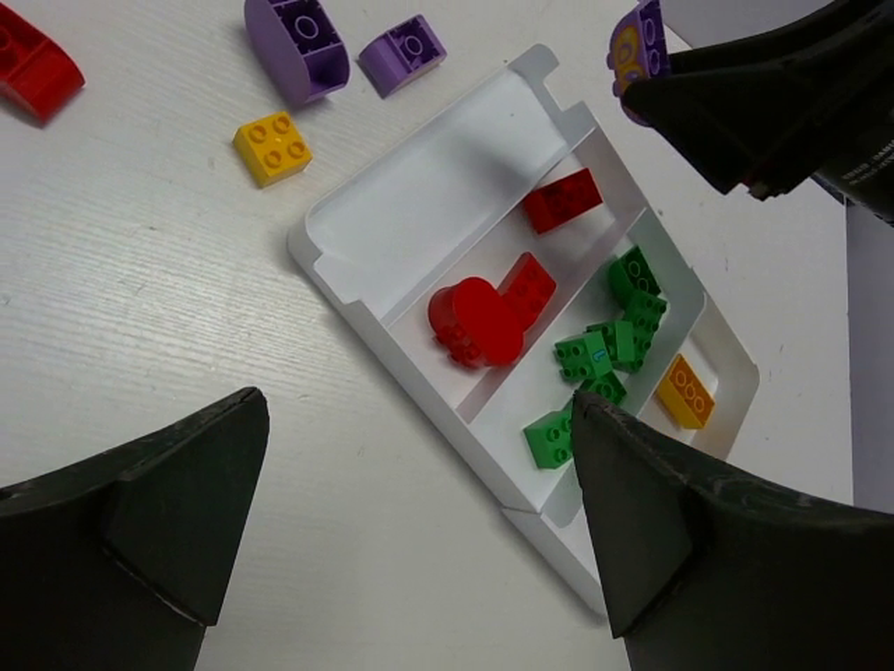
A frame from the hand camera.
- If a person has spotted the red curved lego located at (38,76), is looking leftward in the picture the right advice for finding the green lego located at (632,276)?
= no
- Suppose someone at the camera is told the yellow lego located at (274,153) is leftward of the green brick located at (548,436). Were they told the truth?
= yes
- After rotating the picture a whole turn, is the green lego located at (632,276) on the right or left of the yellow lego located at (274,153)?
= right
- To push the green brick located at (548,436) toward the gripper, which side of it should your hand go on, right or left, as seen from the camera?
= right
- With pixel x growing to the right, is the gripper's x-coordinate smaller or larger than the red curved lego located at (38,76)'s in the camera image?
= larger
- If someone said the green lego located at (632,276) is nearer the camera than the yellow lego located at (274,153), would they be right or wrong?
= wrong
